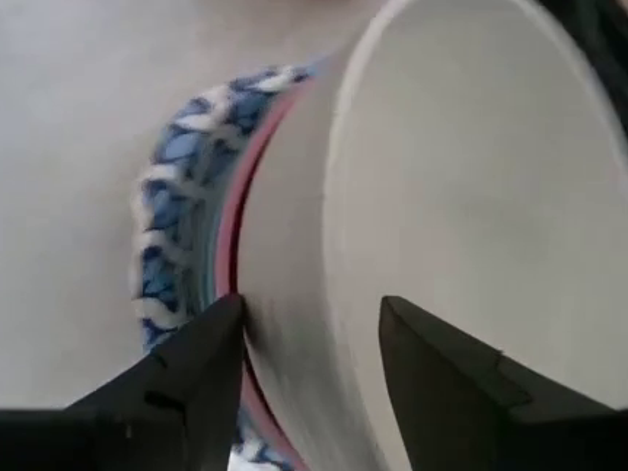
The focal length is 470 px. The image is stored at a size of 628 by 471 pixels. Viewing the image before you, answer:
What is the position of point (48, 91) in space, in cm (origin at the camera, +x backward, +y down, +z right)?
(-23.6, -7.6, -14.0)

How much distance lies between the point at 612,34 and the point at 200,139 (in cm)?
35.0

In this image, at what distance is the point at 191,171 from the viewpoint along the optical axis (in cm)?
19.0

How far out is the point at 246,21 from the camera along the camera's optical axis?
11.46 inches

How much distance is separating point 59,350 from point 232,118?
0.443 feet

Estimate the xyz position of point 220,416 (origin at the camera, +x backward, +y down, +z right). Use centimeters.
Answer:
(-7.8, 3.0, -1.6)

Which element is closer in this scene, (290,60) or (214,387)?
(214,387)

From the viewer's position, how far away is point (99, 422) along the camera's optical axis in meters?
0.036

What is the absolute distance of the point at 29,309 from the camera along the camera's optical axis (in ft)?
0.691

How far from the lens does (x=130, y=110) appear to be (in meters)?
0.251

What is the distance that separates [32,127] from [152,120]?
6.1 centimetres

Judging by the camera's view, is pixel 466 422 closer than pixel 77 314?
Yes

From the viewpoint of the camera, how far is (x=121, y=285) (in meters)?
0.229

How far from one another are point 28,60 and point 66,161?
59mm

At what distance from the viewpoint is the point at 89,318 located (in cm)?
22.0

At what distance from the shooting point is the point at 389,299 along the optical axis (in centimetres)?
10.4

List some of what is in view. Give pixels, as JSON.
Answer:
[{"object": "cream bowl", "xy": [493, 190]}]

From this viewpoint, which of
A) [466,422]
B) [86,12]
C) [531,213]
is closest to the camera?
[466,422]
